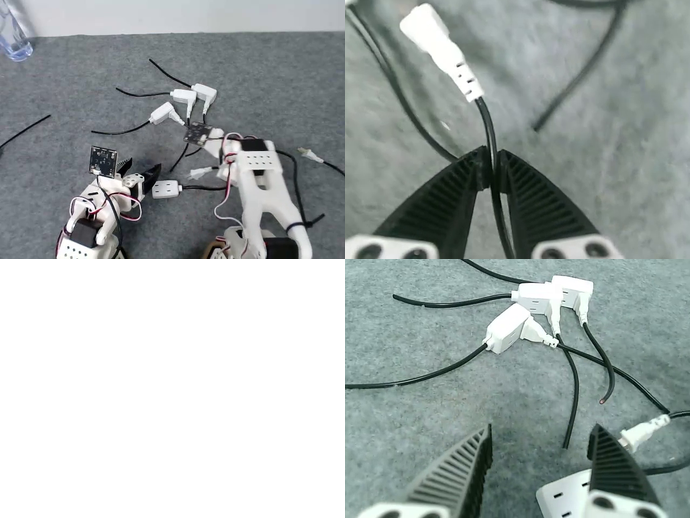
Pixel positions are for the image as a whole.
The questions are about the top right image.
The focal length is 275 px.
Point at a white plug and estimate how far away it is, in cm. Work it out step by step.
Location: (439, 48)
Opposite edges: (410, 11), (482, 95)
Size in the image = √((482 - 410)² + (95 - 11)²) = 111 px
Real size ≈ 4.0 cm
Distance = focal length · real size / size in the image = 275 · 4.0 / 111 = 9.9 cm
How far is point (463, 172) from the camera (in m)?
0.11
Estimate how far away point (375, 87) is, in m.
0.13
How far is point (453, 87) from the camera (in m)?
0.14
